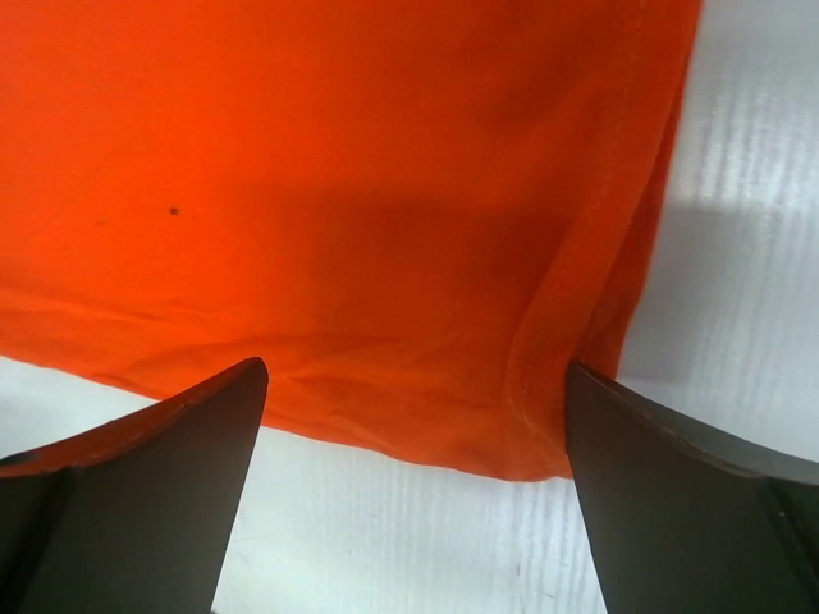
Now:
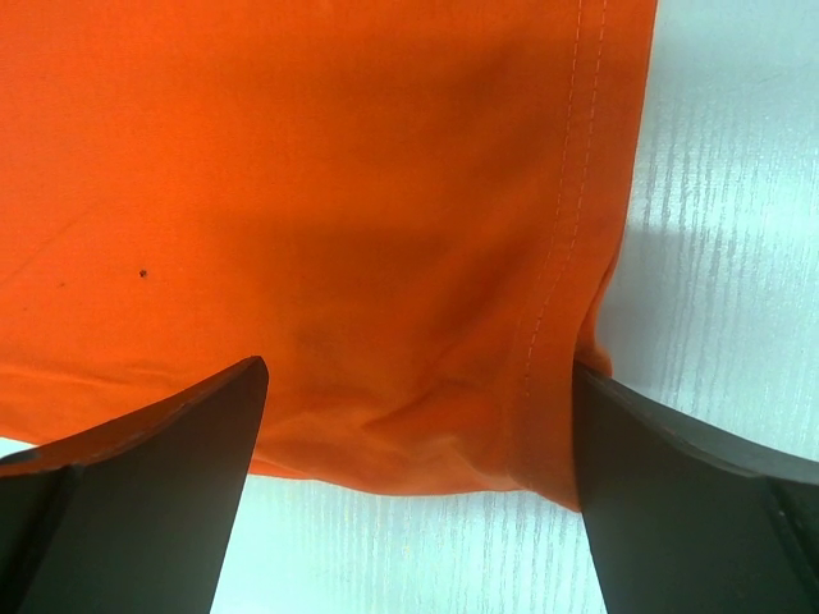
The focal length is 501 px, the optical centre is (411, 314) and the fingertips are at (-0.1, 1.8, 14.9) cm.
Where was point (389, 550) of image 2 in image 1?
[418, 491]
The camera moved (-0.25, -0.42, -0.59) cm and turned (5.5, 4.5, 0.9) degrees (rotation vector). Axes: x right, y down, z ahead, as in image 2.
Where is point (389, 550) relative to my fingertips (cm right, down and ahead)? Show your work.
In image 1: (418, 491)
Lens distortion: small
Without the rotation = (418, 491) rotated by (-5.5, -4.5, -0.9) degrees = (381, 548)
Disparity in x = 381 − 389 = -8 px, too small to triangulate
Depth ≈ 19.0 cm
Right of the camera = (x − centre x) × depth ÷ focal length = (389 − 411) × 19.0 ÷ 501 = -0.8 cm
Down from the camera = (y − centre y) × depth ÷ focal length = (550 − 314) × 19.0 ÷ 501 = 9.0 cm
Offset = (right, down, depth) − fingertips = (-0.8, 9.0, 19.0) − (-0.1, 1.8, 14.9) = (-0.7, 7.2, 4.1) cm
Would the fingertips close on that exact spot? no
